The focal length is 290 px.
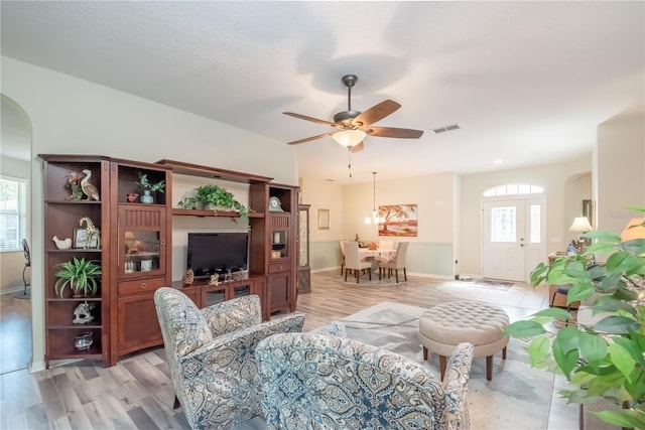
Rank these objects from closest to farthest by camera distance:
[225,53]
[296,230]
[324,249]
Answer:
[225,53] → [296,230] → [324,249]

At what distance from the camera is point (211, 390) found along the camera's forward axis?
1818 mm

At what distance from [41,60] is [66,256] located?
73.2 inches

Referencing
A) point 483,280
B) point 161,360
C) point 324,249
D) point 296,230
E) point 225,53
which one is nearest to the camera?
point 225,53

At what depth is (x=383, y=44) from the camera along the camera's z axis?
238 cm

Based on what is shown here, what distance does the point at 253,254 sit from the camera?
4.46 metres

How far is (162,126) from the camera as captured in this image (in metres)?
3.66

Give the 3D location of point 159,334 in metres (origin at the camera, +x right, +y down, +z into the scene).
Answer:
(-1.76, 1.30, 3.19)

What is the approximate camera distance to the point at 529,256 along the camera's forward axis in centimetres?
715

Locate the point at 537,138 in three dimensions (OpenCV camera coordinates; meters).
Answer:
(3.52, -1.25, 4.82)

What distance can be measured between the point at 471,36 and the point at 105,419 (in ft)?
12.9

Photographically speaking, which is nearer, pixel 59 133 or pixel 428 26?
pixel 428 26

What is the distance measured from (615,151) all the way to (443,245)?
4.20 metres

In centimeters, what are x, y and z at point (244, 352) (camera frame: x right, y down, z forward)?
(-51, 89, 191)

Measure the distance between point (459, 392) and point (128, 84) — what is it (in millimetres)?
3870

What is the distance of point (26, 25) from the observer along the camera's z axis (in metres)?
2.24

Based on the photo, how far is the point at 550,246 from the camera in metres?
6.93

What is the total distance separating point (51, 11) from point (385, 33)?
7.88 ft

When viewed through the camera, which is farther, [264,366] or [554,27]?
[554,27]

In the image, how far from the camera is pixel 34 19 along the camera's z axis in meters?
2.17

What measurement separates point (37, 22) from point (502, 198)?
8650 mm

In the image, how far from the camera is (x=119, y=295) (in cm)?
292

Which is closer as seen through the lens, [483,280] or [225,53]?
[225,53]
